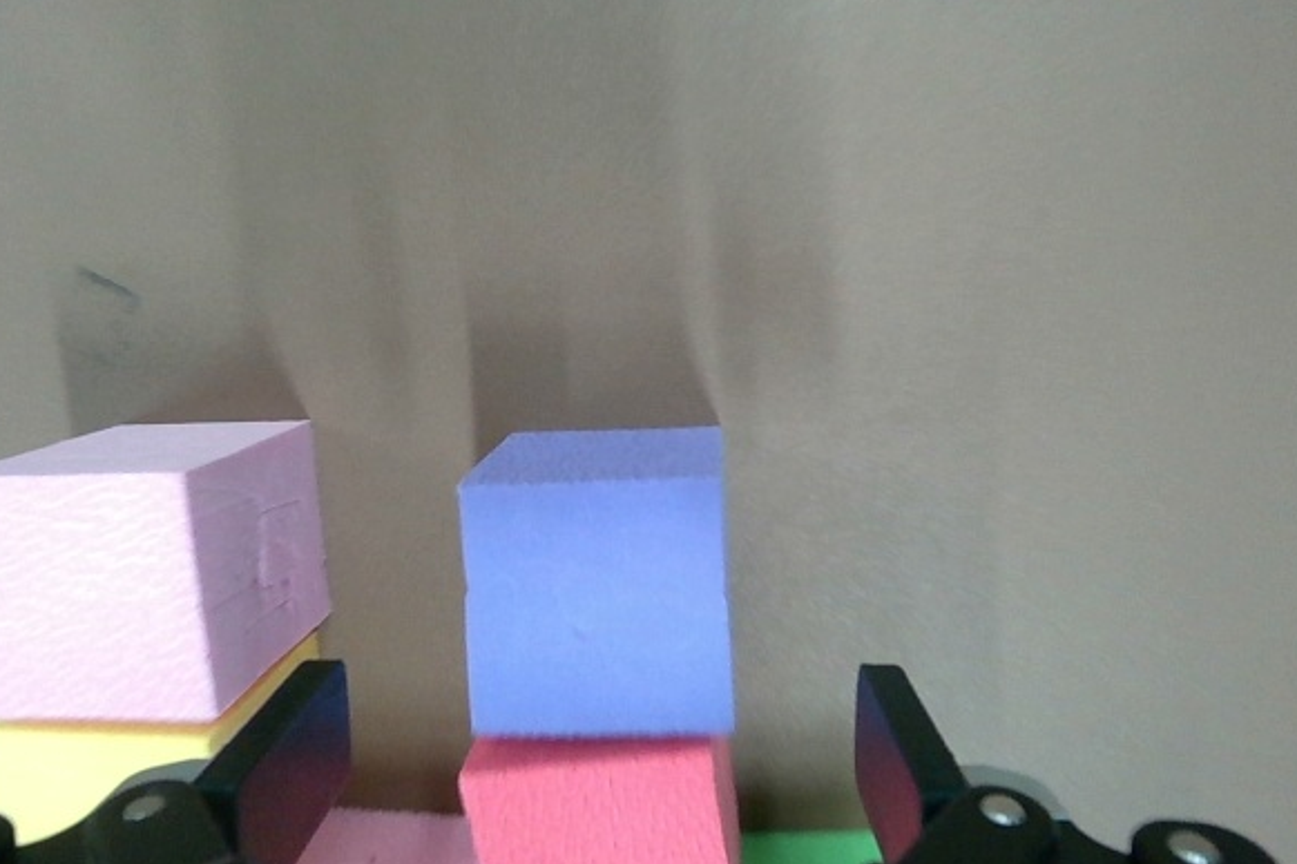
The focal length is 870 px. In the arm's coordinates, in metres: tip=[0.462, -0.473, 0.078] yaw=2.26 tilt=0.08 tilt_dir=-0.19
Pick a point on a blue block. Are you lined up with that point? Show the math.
Blue block: at (592, 532)
Going straight down, the gripper lands at: (614, 661)
Gap right in the image ≈ -0.004 m
Gap up in the image ≈ 0.029 m
Image right, in the arm's axes = (cos(yaw), sin(yaw)) = (cos(2.26), sin(2.26)) = (-0.636, 0.772)
Image up, in the arm's axes = (-sin(yaw), cos(yaw)) = (-0.772, -0.636)
Move = gap right × image right + gap up × image up = -0.004 × (-0.636, 0.772) + 0.029 × (-0.772, -0.636) = (-0.020, -0.022) m
Goal = tip + move = (0.462, -0.473) + (-0.020, -0.022) = (0.442, -0.495) m
Length of the move = √((-0.020)² + (-0.022)²) = 0.030 m
Lined up (within 0.02 m)? 0.030 ≥ 0.02, so no
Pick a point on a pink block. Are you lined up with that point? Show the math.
Pink block: at (137, 565)
Going straight down, the gripper lands at: (614, 661)
Gap right in the image ≈ -0.109 m
Gap up in the image ≈ 0.019 m
Image right, in the arm's axes = (cos(yaw), sin(yaw)) = (cos(2.26), sin(2.26)) = (-0.636, 0.772)
Image up, in the arm's axes = (-sin(yaw), cos(yaw)) = (-0.772, -0.636)
Move = gap right × image right + gap up × image up = -0.109 × (-0.636, 0.772) + 0.019 × (-0.772, -0.636) = (0.055, -0.096) m
Goal = tip + move = (0.462, -0.473) + (0.055, -0.096) = (0.517, -0.569) m
Length of the move = √(0.055² + (-0.096)²) = 0.111 m
Lined up (within 0.02 m)? 0.111 ≥ 0.02, so no
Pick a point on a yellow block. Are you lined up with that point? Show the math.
Yellow block: at (36, 773)
Going straight down, the gripper lands at: (614, 661)
Gap right in the image ≈ -0.136 m
Gap up in the image ≈ -0.030 m
Image right, in the arm's axes = (cos(yaw), sin(yaw)) = (cos(2.26), sin(2.26)) = (-0.636, 0.772)
Image up, in the arm's axes = (-sin(yaw), cos(yaw)) = (-0.772, -0.636)
Move = gap right × image right + gap up × image up = -0.136 × (-0.636, 0.772) + (-0.030) × (-0.772, -0.636) = (0.110, -0.086) m
Goal = tip + move = (0.462, -0.473) + (0.110, -0.086) = (0.572, -0.559) m
Length of the move = √(0.110² + (-0.086)²) = 0.140 m
Lined up (within 0.02 m)? 0.140 ≥ 0.02, so no
